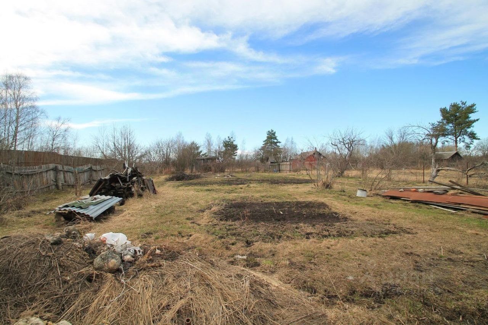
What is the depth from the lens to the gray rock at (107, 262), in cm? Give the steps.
Edges: (93, 261), (121, 261)
True size across the line of sight ~ 35.0 cm
Size in the image = 121 - 93 = 28 px
Focal length ~ 230 px
Distance = focal length * true size / size in the image = 230 * 35.0 / 28 = 287.5 cm
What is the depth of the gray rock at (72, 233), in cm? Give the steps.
Edges: (64, 232), (80, 232)
True size across the line of sight ~ 26.9 cm
Size in the image = 80 - 64 = 16 px
Distance = focal length * true size / size in the image = 230 * 26.9 / 16 = 386.7 cm
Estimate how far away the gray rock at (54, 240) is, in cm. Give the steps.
Edges: (47, 239), (62, 239)
True size across the line of sight ~ 19.6 cm
Size in the image = 62 - 47 = 15 px
Distance = focal length * true size / size in the image = 230 * 19.6 / 15 = 300.5 cm
